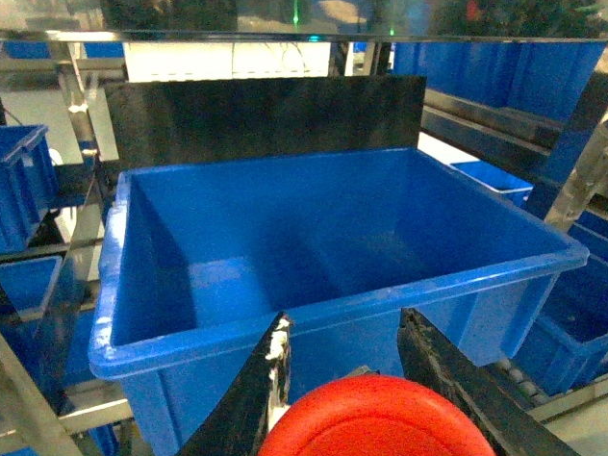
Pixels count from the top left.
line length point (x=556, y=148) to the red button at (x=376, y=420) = 65.3 cm
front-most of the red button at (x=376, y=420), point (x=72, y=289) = the red button at (x=376, y=420)
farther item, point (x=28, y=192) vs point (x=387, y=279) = point (x=28, y=192)
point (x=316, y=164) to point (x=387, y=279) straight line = 21.3 cm
